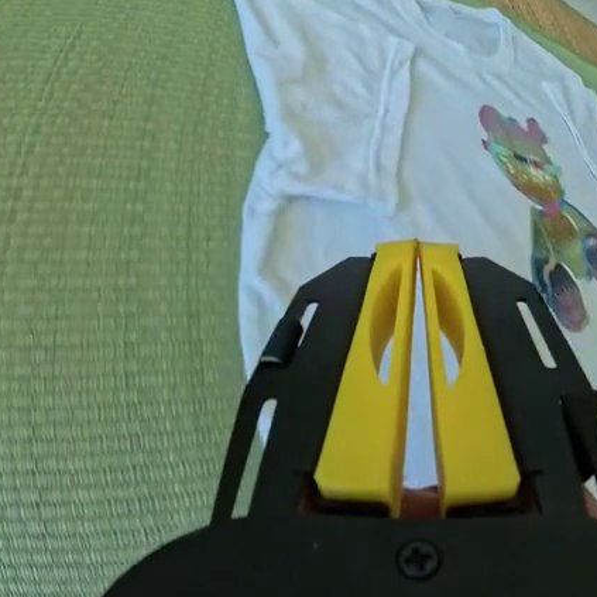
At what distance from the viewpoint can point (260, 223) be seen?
29.4 cm

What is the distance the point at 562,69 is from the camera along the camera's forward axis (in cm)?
54.9

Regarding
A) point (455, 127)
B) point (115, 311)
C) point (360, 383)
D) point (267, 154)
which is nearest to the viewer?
point (360, 383)

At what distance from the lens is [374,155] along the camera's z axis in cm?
34.2

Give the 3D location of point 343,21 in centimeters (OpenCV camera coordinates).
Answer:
(3.4, -32.2, 39.4)

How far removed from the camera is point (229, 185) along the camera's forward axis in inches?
12.14

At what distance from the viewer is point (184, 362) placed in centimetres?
26.0

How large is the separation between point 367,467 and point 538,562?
33 millimetres

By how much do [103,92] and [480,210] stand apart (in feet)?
1.228

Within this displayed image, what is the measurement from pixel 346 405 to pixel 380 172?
0.980 feet

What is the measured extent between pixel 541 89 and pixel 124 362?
2.211ft

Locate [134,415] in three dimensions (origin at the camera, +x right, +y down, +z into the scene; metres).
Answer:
(-0.106, 0.072, 0.240)

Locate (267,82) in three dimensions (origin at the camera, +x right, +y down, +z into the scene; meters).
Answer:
(-0.038, -0.194, 0.334)

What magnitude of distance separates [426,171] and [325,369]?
12.96 inches

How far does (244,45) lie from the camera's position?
0.358 m

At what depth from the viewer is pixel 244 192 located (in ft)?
1.016

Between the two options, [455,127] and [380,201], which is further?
[455,127]

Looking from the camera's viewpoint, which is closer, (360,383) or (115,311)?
(360,383)

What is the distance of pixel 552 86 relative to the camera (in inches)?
20.24

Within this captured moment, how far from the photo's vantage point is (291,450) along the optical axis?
0.237 ft

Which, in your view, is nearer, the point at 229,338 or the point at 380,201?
the point at 229,338

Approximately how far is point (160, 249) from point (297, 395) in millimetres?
228

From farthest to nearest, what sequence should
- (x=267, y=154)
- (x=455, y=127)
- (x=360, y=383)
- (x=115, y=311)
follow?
(x=455, y=127) > (x=267, y=154) > (x=115, y=311) > (x=360, y=383)
